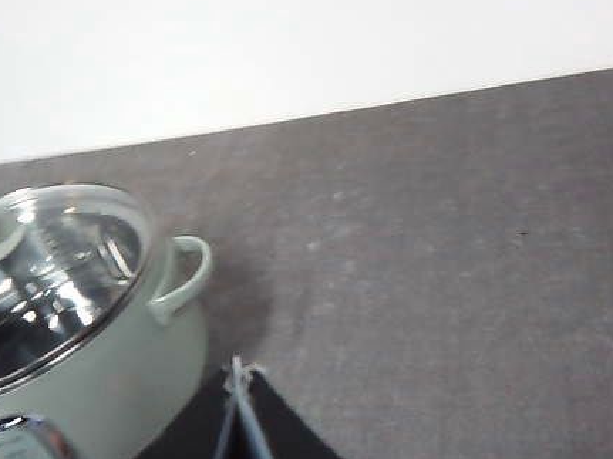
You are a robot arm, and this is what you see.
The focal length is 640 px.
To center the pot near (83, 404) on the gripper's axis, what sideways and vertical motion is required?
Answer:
left 0.097 metres, then down 0.153 metres
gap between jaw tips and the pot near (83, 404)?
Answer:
0.283 metres
